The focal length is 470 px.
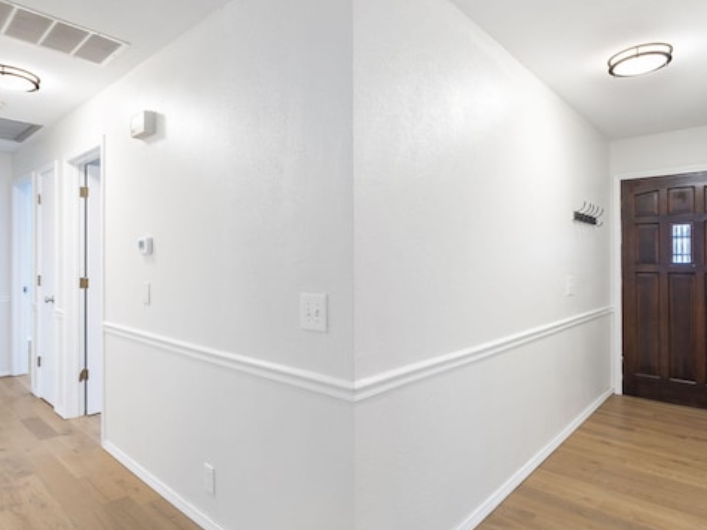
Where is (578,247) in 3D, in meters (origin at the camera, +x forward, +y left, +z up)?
(3.62, -1.75, 0.14)

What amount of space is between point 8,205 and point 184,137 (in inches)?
161

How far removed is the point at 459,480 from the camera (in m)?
2.13

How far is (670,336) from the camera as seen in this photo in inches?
164

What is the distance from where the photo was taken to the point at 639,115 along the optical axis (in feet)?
12.1

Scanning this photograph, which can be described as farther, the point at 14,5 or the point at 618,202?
the point at 618,202

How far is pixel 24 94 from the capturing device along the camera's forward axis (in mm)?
3247

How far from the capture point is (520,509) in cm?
239

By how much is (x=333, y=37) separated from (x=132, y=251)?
6.12ft

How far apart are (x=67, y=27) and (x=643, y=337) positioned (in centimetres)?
492

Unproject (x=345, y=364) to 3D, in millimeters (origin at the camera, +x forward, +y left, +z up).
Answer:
(1613, 28, -344)

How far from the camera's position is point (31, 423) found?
3633 millimetres

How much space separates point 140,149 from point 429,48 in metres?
1.78

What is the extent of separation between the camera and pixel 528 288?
281cm

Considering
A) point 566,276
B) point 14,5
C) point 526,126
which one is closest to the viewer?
point 14,5

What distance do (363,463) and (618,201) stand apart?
12.9 feet

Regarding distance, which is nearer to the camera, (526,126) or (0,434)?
(526,126)

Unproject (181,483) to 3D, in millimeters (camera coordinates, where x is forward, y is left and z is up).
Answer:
(2403, 883, -1123)

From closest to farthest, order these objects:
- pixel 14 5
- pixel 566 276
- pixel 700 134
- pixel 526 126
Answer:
1. pixel 14 5
2. pixel 526 126
3. pixel 566 276
4. pixel 700 134

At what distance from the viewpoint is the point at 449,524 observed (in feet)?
6.77

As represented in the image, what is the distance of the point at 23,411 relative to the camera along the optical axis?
3.93 metres

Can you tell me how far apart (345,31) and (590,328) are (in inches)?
130

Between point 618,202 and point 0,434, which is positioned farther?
point 618,202
